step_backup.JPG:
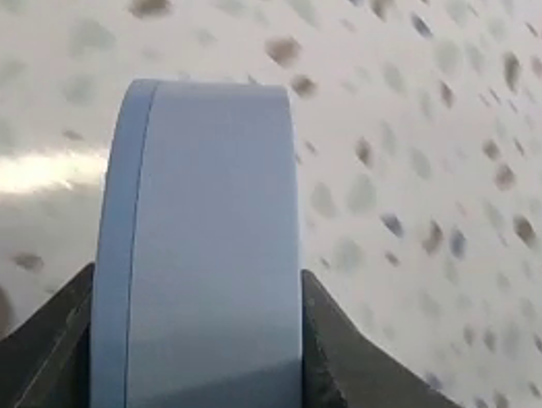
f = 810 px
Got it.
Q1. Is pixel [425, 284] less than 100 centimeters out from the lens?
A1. Yes.

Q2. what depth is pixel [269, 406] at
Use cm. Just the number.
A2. 10.5

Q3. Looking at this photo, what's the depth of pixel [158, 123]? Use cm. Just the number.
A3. 12.2

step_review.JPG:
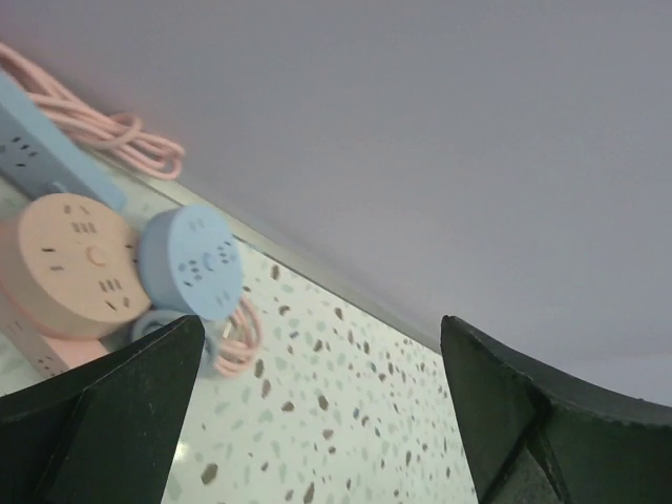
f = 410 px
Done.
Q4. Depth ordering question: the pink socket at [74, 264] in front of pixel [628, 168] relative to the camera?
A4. Yes.

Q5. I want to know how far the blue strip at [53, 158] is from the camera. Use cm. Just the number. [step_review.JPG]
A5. 29.5

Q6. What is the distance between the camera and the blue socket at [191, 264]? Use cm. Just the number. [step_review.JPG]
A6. 31.6

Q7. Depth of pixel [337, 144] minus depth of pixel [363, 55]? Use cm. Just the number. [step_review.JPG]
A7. 8.0

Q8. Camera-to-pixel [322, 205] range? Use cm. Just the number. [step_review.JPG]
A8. 45.8

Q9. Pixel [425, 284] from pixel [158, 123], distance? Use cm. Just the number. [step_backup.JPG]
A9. 34.7

